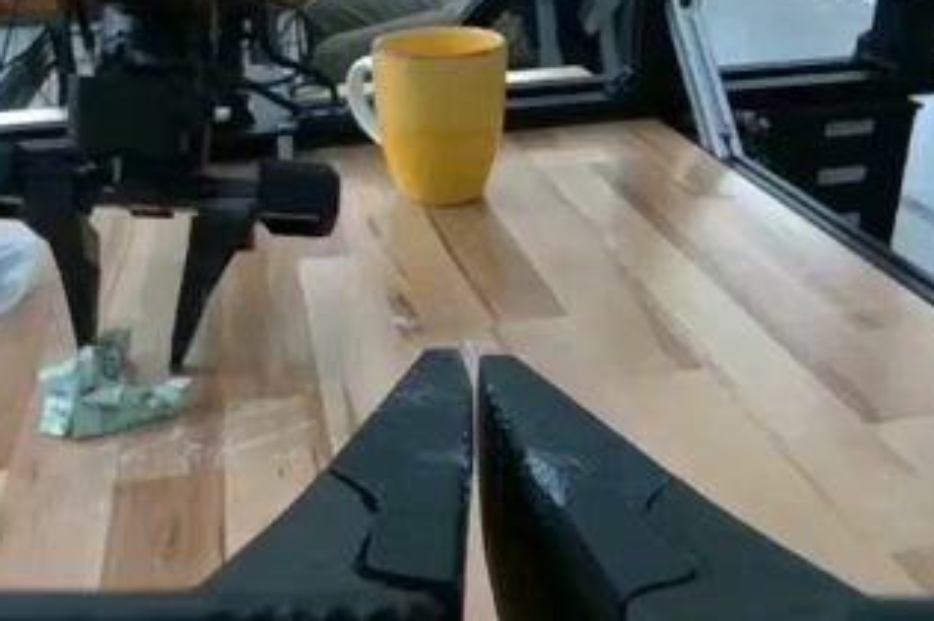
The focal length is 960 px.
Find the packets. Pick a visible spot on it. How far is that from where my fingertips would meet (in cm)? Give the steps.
Where the fingertips would meet: at (484, 408), depth ~ 11.0 cm
Packets: at (116, 400), depth ~ 42.5 cm
Forward = object depth - fingertip depth = 42.5 - 11.0 = 31.5 cm
Right of the fingertips ~ -13.4 cm
Down from the fingertips ~ 5.2 cm
Straight-line distance = sqrt(forward**2 + right**2 + down**2) = sqrt(31.5**2 + (-13.4)**2 + 5.2**2) = 34.6 cm
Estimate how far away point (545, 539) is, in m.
0.077
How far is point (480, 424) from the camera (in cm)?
9.2
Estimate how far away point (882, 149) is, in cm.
78.4
